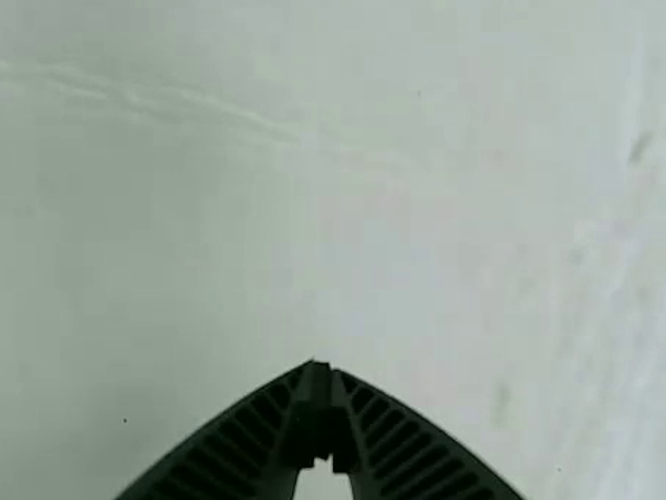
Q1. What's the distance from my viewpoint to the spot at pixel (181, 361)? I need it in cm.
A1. The camera is 23.9 centimetres from the spot at pixel (181, 361).

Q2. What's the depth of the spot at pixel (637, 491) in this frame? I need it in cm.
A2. Close to 20.3 centimetres.

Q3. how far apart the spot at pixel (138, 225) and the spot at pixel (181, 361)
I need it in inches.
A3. ~2.0 inches

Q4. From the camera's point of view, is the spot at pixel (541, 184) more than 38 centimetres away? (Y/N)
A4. N

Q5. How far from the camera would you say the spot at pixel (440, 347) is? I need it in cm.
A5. Approximately 21.8 centimetres.

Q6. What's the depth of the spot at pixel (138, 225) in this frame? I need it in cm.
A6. The camera is 24.4 centimetres from the spot at pixel (138, 225).

